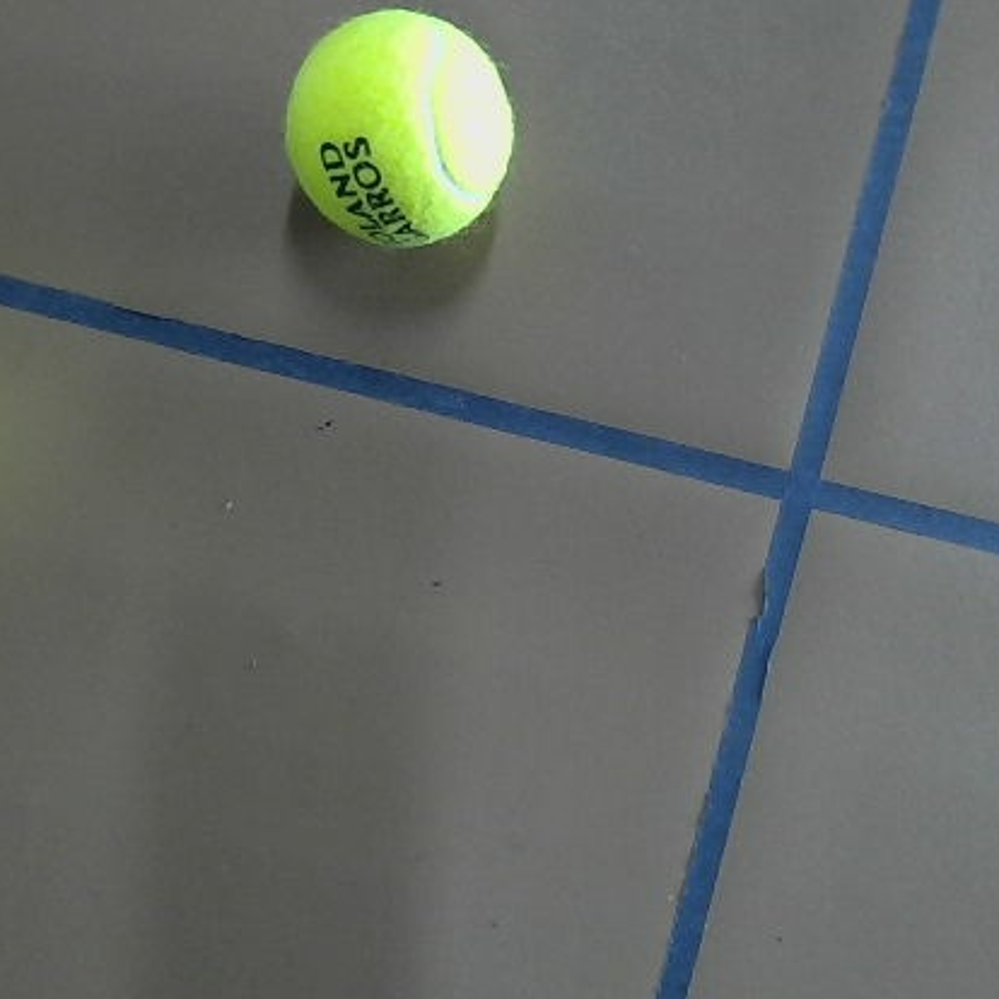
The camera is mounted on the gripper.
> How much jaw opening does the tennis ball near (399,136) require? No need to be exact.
66mm
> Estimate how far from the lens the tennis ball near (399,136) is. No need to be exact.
310mm
